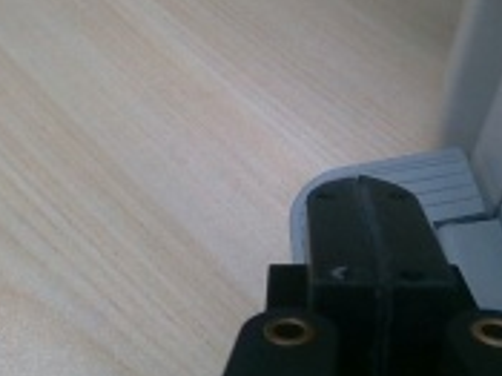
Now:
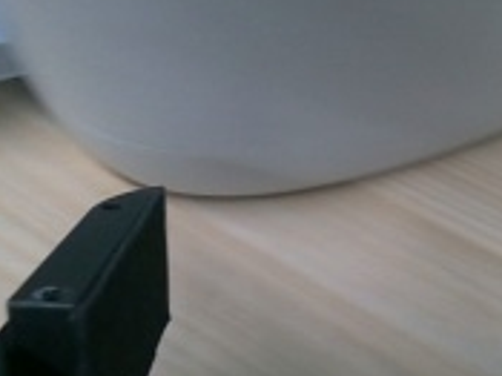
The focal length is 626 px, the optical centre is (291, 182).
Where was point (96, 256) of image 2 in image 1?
on the gripper
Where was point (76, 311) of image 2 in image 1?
on the gripper
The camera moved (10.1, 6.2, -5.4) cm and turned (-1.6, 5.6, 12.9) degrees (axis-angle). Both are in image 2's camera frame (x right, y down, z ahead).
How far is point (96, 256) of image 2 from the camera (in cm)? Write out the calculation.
Match in image 1: it moves with the camera, so can't triangulate
Depth by eye ≈ 7.2 cm
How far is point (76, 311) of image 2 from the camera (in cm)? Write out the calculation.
Match in image 1: it moves with the camera, so can't triangulate
Depth by eye ≈ 6.2 cm
